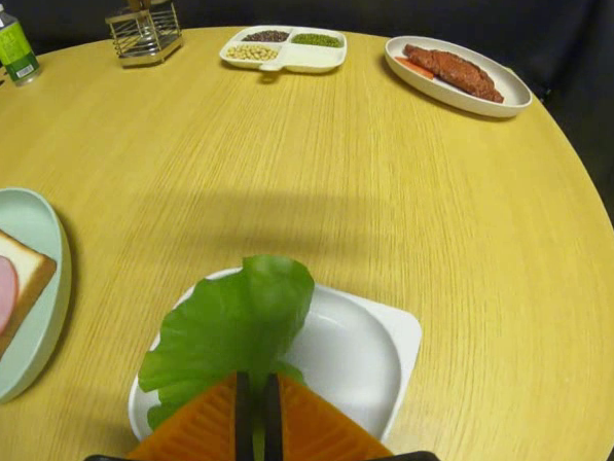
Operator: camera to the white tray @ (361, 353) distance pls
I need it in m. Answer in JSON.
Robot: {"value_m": 0.182}
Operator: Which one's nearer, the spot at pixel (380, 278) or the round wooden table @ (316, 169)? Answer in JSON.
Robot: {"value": "spot at pixel (380, 278)"}
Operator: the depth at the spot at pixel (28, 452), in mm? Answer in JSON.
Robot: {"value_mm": 119}
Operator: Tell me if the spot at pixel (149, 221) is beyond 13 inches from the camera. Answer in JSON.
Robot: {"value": false}
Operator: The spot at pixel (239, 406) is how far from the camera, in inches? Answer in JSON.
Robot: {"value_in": 4.1}
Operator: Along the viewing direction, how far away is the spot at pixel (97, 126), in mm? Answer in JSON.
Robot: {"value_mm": 308}
